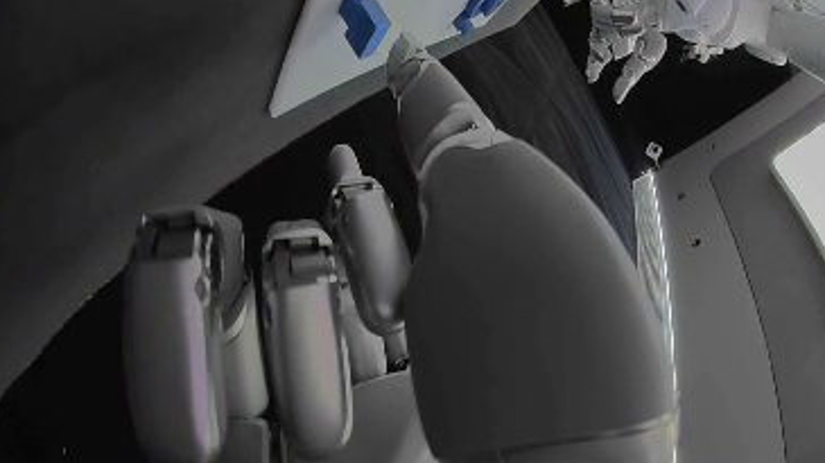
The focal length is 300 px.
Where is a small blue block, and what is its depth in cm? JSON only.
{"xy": [365, 21], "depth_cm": 13.8}
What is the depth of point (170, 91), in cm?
10.1
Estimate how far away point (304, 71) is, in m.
0.176
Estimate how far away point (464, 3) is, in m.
0.299
